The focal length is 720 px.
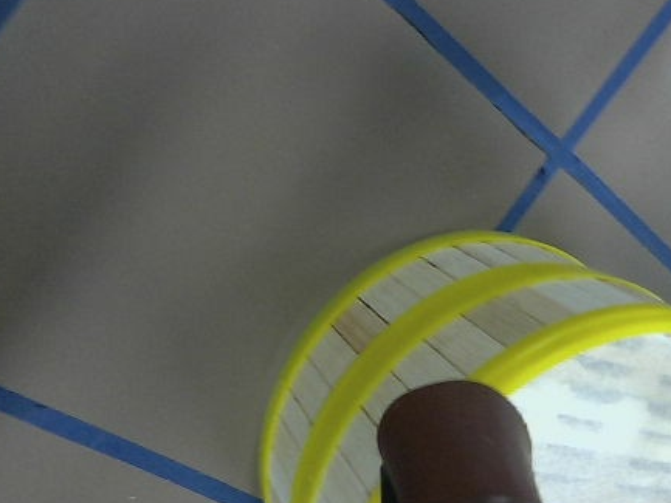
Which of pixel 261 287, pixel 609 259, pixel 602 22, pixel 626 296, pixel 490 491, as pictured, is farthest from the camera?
pixel 609 259

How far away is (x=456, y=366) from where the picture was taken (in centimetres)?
25.5

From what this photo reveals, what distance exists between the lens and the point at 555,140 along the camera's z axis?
1.198 ft

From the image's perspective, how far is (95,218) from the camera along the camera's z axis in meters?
0.30

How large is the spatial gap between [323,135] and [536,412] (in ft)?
0.50

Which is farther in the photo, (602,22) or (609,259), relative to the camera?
(609,259)

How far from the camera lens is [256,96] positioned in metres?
0.31

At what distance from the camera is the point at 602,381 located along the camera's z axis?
0.995ft

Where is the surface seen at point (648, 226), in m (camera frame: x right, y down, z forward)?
(0.180, -0.014, 0.402)

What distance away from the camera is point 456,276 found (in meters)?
0.31

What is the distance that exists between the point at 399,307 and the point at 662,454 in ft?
0.48

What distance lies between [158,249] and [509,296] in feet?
0.49

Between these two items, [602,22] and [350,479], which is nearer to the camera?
[350,479]

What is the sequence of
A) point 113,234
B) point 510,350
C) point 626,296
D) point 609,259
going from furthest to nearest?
point 609,259
point 113,234
point 626,296
point 510,350

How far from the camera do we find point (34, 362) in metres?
0.31

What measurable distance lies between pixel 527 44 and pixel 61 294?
0.24 m

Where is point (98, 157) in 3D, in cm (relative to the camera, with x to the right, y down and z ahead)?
(-9.5, -3.8, 29.6)

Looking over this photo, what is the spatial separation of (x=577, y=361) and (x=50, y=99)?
236 millimetres

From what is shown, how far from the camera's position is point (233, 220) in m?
0.32

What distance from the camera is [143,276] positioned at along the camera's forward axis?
0.31 meters

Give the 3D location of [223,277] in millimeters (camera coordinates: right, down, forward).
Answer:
(-50, 12, 327)

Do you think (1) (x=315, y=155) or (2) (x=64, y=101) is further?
(1) (x=315, y=155)

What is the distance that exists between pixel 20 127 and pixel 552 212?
256 millimetres
